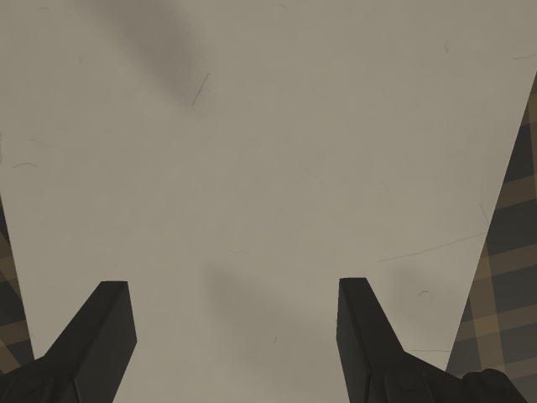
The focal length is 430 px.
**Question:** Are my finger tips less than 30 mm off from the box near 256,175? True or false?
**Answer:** False.

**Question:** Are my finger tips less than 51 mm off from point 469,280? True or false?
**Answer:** False.

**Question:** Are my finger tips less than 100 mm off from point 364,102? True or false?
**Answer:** True.

